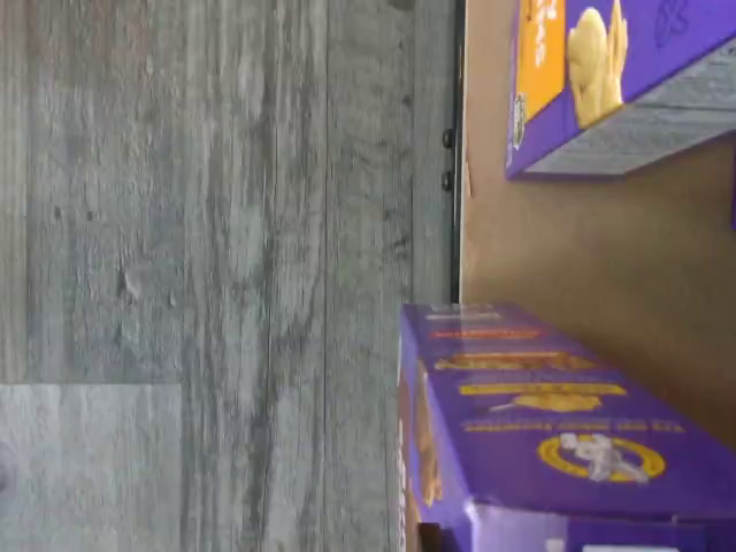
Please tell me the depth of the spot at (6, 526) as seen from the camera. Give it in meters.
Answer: about 0.371 m
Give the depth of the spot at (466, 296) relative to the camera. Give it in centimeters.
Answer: about 31.7 cm
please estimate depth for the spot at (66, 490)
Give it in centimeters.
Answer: about 37.2 cm
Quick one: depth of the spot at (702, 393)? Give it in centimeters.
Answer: about 31.6 cm
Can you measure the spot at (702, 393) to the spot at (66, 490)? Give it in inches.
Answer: about 12.7 in
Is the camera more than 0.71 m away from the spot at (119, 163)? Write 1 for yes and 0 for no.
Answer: 0
